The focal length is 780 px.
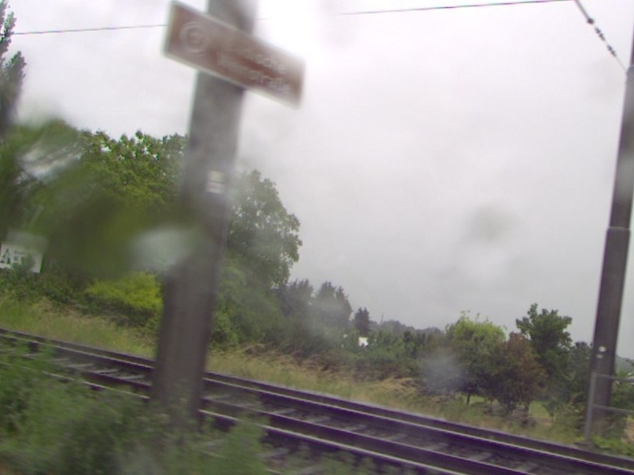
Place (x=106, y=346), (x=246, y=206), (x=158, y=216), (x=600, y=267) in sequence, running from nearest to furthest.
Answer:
1. (x=600, y=267)
2. (x=106, y=346)
3. (x=158, y=216)
4. (x=246, y=206)

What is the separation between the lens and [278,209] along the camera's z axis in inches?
2752

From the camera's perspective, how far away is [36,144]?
39.4m

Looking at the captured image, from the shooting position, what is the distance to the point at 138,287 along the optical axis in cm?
3267

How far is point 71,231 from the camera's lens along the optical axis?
45.1 metres

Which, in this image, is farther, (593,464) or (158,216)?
(158,216)

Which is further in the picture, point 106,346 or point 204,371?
point 106,346

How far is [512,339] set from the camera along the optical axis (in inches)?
1280

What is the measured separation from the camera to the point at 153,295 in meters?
32.4

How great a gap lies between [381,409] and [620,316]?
420 cm

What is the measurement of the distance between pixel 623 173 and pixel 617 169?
0.13 metres

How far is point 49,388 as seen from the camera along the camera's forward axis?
5026mm

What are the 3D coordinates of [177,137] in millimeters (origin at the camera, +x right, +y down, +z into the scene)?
(-11191, -7761, 67237)

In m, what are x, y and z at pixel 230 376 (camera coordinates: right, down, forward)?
(-1.73, 2.74, 16.03)

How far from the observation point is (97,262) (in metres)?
43.8

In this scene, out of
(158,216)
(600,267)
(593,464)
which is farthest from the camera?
(158,216)

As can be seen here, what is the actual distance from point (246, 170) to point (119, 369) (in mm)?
53934

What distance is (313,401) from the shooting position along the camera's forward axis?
13174mm

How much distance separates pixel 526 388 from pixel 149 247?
1859 centimetres

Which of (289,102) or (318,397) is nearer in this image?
(289,102)

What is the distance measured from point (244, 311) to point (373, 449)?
5284cm

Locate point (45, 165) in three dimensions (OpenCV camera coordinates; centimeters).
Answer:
(-1379, -345, 4268)

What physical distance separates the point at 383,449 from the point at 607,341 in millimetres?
4874
